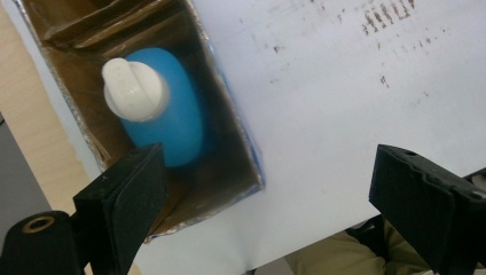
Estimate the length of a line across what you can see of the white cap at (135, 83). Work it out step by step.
Physical size ~ 3.1 cm
Edges: (135, 62), (135, 120)
Apparent size = 120 - 62 = 58 px
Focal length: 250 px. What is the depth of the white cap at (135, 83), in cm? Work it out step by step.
Distance = focal length * physical size / apparent size = 250 * 3.1 / 58 = 13.4 cm
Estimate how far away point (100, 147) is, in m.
0.173
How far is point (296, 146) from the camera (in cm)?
33.0
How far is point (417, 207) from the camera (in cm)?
7.3
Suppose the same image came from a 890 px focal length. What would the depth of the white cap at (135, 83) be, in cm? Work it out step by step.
Distance = focal length * physical size / apparent size = 890 * 3.1 / 58 = 47.6 cm
